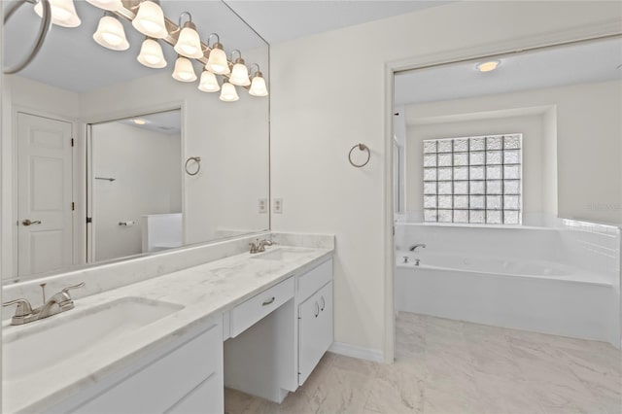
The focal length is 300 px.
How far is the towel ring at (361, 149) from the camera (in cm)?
207.2
